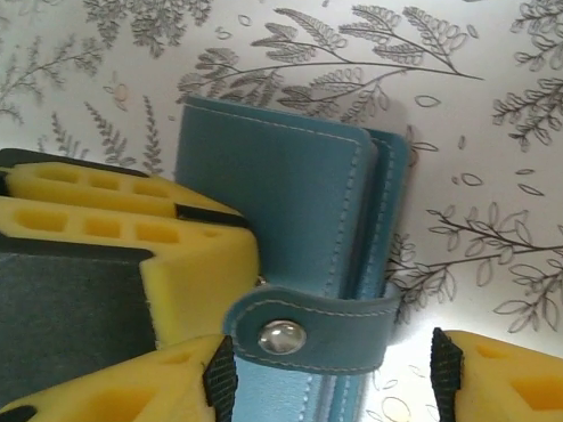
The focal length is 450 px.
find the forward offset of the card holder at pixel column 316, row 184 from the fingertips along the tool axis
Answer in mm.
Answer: For the fingertips to be even with the card holder at pixel column 316, row 184, the arm must advance 37mm.
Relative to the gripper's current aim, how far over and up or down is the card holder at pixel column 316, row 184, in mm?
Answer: The end effector points straight at the card holder at pixel column 316, row 184 after shifting 4mm to the left and 22mm up.
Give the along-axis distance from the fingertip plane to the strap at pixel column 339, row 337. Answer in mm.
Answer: The remaining forward travel before the fingers are even with the strap at pixel column 339, row 337 is 7mm.
